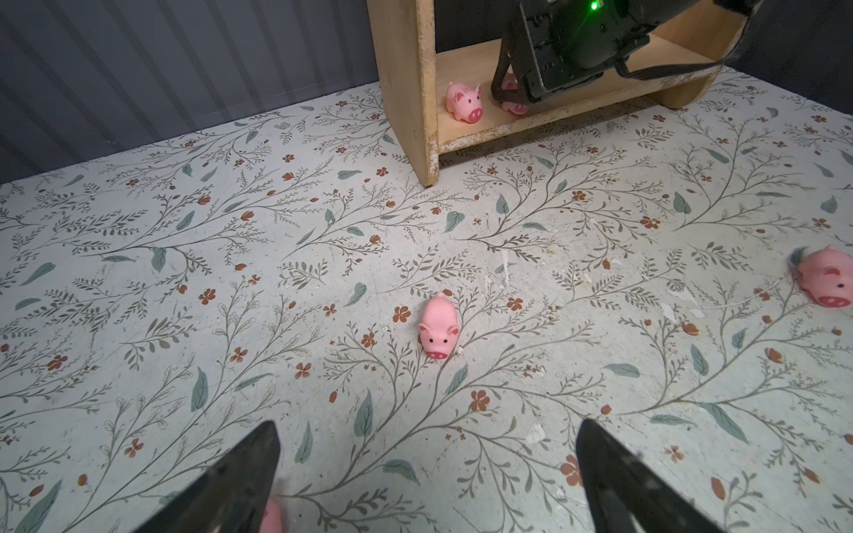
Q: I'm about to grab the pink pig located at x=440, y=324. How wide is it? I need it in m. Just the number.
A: 0.031
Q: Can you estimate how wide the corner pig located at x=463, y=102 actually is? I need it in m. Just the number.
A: 0.040
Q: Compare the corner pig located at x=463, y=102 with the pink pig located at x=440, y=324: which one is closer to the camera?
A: pink pig
